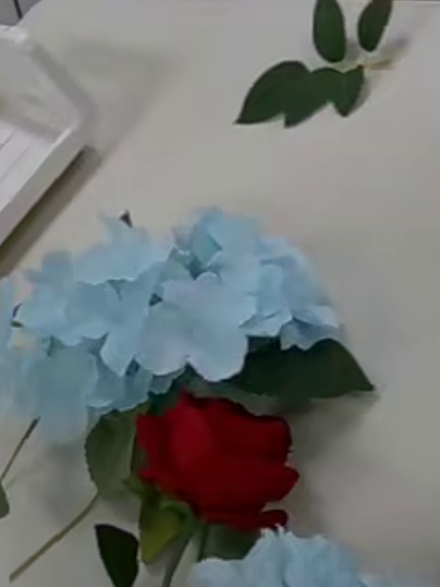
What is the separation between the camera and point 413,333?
1.340 feet

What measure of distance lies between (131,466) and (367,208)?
8.93 inches

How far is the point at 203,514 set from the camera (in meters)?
0.368

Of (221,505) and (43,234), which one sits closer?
(221,505)

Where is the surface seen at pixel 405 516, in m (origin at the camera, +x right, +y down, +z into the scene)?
(0.093, 0.111, 0.347)

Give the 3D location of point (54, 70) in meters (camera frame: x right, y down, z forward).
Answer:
(-0.153, -0.205, 0.708)

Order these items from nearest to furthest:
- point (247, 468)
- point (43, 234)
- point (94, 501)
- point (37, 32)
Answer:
point (247, 468)
point (94, 501)
point (43, 234)
point (37, 32)

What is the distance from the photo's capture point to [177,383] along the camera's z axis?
16.54 inches

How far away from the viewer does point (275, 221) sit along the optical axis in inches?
20.91

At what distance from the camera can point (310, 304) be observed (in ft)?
1.381

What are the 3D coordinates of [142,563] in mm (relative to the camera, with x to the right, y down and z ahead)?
(-46, 161, 418)

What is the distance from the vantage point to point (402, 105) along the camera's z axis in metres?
0.526

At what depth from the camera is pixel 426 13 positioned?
57.1 centimetres

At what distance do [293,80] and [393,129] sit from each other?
11.9cm

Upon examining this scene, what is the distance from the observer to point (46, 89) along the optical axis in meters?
0.741

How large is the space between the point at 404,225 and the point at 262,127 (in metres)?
0.192

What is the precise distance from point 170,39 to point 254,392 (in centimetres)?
50.6

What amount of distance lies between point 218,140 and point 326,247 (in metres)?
0.190

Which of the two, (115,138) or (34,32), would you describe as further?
(34,32)

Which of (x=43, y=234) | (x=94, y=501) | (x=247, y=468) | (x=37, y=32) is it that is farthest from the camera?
(x=37, y=32)

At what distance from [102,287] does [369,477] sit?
17.9cm

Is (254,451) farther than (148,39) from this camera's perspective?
No

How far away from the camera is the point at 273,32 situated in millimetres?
684
